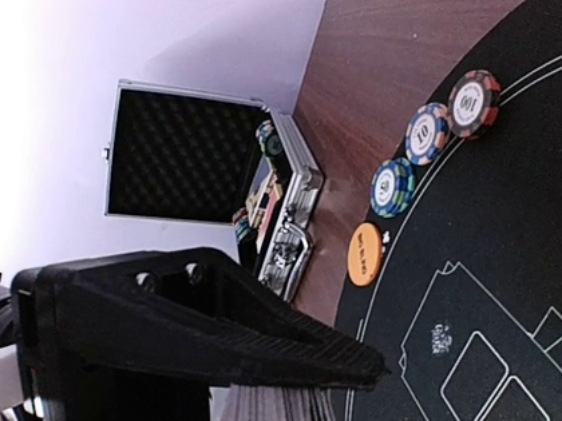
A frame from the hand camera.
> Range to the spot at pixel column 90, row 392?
Looks like 11.3cm.
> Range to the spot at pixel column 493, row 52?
Looks like 23.3cm.
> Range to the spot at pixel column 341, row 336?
Looks like 11.9cm.
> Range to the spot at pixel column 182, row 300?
Looks like 13.3cm.
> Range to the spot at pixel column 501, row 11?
Looks like 23.1cm.
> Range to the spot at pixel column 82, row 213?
Looks like 67.6cm.
